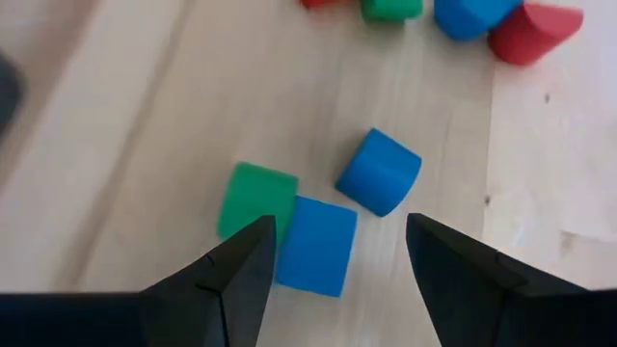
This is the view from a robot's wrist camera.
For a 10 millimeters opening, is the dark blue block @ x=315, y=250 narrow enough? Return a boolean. False
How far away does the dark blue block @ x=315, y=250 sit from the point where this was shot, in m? 0.13 meters.
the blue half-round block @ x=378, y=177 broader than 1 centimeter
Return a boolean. True
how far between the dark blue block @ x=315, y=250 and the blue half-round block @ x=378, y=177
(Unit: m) 0.04 meters.
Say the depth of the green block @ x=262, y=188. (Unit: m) 0.14 meters.
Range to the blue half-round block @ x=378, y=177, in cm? 15 centimeters.
